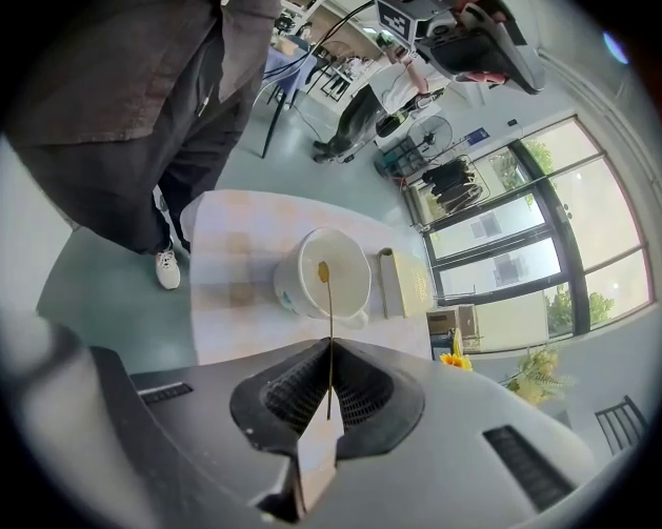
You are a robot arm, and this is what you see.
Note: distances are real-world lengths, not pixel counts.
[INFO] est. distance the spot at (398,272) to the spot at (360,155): 2512 millimetres.
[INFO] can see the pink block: No.
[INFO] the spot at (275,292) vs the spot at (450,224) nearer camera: The spot at (275,292).
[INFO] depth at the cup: 192 millimetres.
